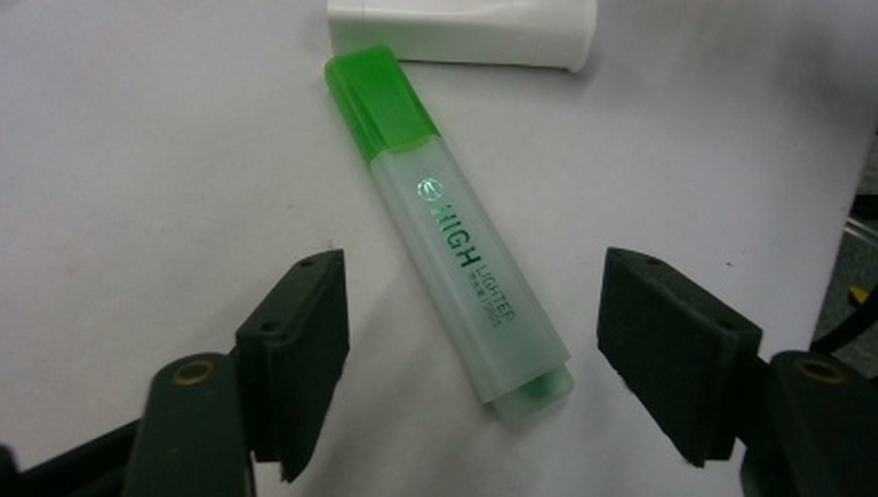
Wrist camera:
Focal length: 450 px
> Quick question, how long is the green highlighter? Reply in plain English.
That's around 0.119m.
> how far away is the green highlighter from the camera in this shot
Reply in plain English.
Its depth is about 0.111m.
> How broad is the green highlighter? Reply in plain English.
Around 0.023m, I'd say.
> In the actual world, the white cap at pixel 479,32 is how far from the green highlighter at pixel 514,353? Reply in plain English.
It comes to 0.106m.
